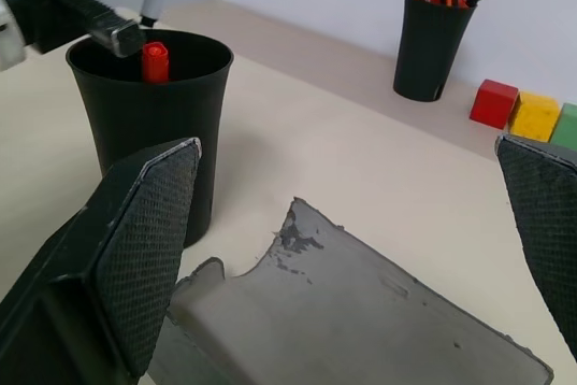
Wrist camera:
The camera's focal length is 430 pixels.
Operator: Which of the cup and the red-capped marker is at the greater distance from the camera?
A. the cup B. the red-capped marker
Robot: A.
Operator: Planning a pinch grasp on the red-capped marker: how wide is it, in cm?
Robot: 1 centimeter.
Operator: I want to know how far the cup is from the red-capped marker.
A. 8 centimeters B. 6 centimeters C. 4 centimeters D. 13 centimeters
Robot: C.
